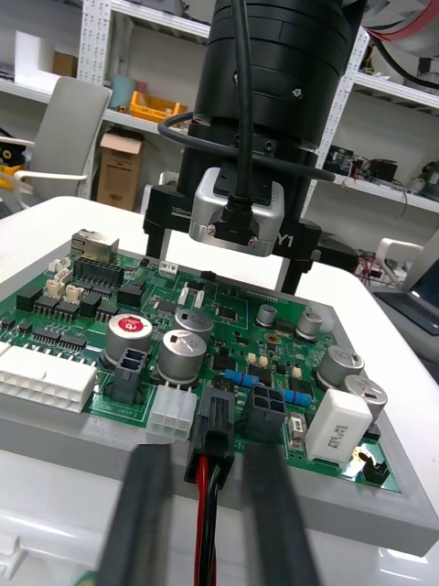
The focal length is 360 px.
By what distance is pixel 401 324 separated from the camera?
4.362 feet

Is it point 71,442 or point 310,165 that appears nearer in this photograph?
point 71,442

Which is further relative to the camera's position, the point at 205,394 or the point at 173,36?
the point at 173,36

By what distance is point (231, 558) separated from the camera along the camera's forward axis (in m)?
0.122

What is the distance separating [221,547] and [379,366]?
44.7 centimetres

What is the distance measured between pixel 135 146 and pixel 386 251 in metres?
1.601

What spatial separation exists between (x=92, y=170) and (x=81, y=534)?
245.3 cm

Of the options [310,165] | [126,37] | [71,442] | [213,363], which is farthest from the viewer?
[126,37]

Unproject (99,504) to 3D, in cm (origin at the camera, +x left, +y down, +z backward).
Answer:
(4.2, 7.6, -12.7)

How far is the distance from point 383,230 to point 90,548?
3141mm

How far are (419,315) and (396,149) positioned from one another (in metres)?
1.779

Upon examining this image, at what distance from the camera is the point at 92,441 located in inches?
4.39

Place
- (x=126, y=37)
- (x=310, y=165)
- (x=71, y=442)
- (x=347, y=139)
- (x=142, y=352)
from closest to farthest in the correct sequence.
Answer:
(x=71, y=442) → (x=142, y=352) → (x=310, y=165) → (x=126, y=37) → (x=347, y=139)

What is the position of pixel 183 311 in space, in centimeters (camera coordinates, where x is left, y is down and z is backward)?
(1.5, 0.9, -16.5)

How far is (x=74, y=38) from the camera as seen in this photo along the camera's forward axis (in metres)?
2.344

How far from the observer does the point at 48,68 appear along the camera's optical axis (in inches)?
88.89

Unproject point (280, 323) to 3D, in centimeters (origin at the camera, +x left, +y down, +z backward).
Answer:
(-3.7, 1.9, -20.7)

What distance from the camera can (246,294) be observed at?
0.241m

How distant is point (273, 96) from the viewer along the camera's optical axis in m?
0.195

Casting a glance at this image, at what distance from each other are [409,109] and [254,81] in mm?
2964

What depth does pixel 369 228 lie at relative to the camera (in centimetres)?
288.1

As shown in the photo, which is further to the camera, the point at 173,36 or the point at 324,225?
the point at 324,225

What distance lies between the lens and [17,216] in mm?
643
